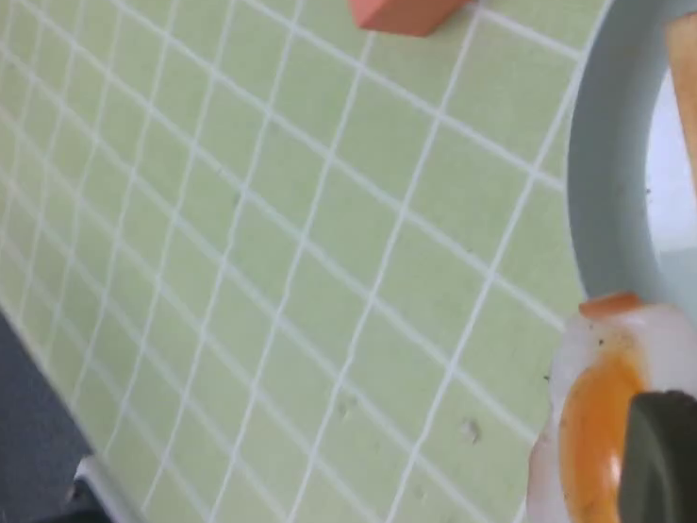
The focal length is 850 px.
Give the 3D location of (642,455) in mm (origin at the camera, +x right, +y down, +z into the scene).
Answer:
(36, 24, 104)

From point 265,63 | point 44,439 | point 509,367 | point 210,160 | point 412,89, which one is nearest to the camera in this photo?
point 509,367

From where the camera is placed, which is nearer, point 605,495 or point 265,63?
point 605,495

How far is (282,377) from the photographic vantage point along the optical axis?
394 mm

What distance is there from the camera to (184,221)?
44.9cm

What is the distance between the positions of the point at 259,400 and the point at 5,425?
2190mm

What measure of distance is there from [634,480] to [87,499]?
18.35 inches

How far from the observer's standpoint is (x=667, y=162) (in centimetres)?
25.4

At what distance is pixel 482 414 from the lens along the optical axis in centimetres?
31.0

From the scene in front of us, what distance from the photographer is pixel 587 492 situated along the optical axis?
0.503 ft

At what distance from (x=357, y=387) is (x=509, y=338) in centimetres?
8.2

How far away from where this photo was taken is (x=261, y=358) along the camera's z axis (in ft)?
1.331

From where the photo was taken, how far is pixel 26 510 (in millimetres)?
2287

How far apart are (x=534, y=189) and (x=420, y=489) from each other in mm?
126

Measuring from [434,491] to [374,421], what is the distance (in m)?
0.038

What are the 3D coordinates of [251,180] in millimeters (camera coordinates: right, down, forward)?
(-46, -38, 406)

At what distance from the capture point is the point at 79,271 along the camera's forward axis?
1.761ft

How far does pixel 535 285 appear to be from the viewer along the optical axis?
29.2 cm

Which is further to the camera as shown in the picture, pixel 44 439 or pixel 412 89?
pixel 44 439

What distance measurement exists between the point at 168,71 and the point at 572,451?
0.355m

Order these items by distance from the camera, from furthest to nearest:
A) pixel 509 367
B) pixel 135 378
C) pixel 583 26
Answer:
pixel 135 378 → pixel 509 367 → pixel 583 26

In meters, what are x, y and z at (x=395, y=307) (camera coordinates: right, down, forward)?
(0.019, 0.018, 0.340)

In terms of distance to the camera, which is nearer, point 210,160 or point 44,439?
point 210,160
